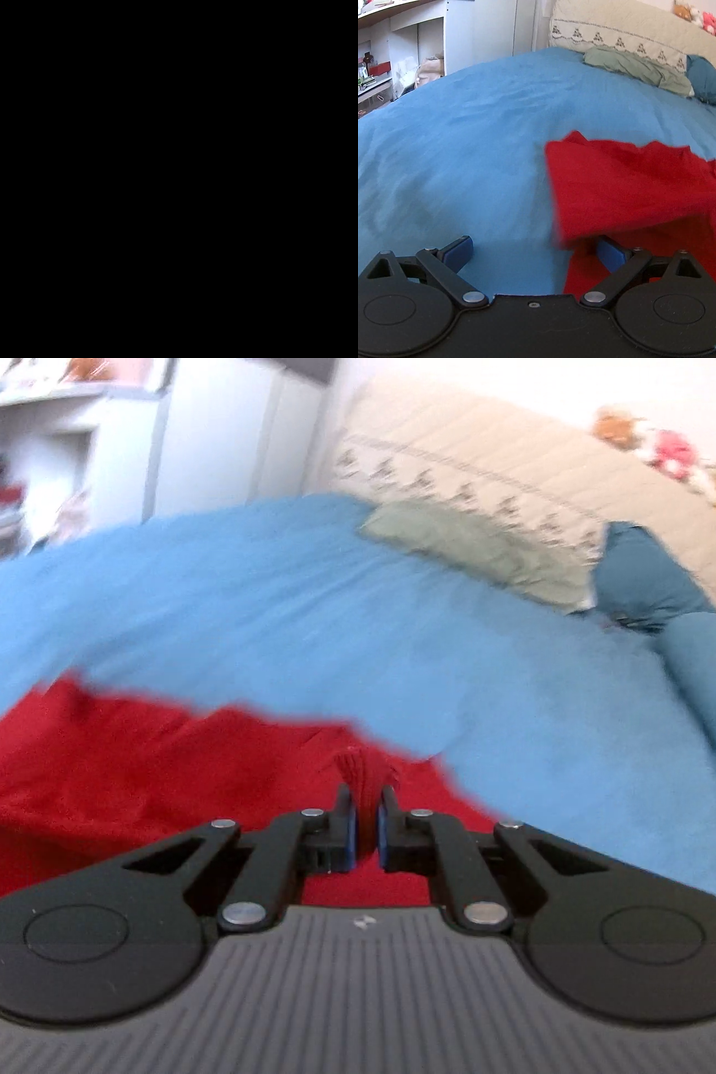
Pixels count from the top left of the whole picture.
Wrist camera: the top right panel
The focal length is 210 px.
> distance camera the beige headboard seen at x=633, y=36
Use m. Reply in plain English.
The distance between the lens and the beige headboard seen at x=633, y=36 is 1.019 m.
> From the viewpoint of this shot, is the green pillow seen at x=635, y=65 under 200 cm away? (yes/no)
yes
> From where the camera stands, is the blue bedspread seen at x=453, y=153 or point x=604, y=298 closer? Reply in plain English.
Comparing the blue bedspread seen at x=453, y=153 and point x=604, y=298, the smaller distance from the camera belongs to point x=604, y=298.
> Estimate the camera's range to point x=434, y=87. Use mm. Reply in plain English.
The distance between the lens and point x=434, y=87 is 357 mm.
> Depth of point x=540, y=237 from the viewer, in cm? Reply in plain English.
In this image, the depth of point x=540, y=237 is roughly 15.3 cm.
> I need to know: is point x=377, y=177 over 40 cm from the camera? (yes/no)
no
